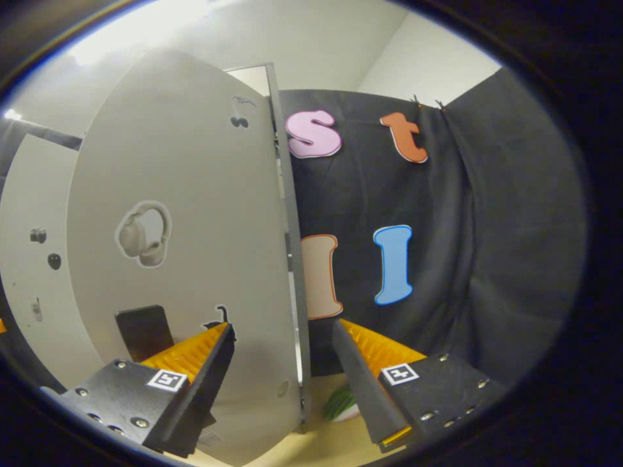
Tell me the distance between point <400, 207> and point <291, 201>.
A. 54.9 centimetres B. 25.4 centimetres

A

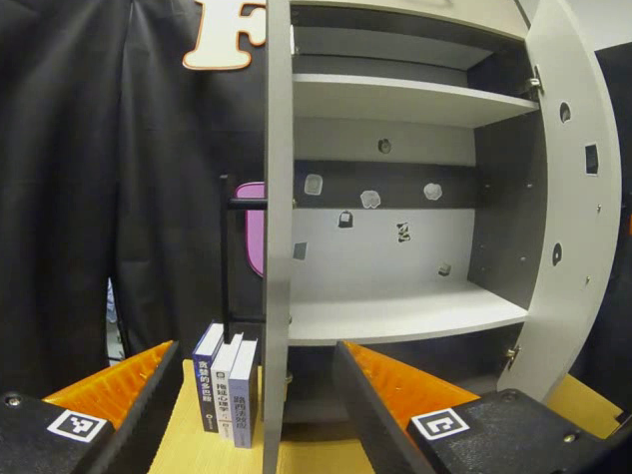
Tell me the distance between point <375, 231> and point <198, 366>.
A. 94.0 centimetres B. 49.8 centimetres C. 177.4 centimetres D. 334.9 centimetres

B

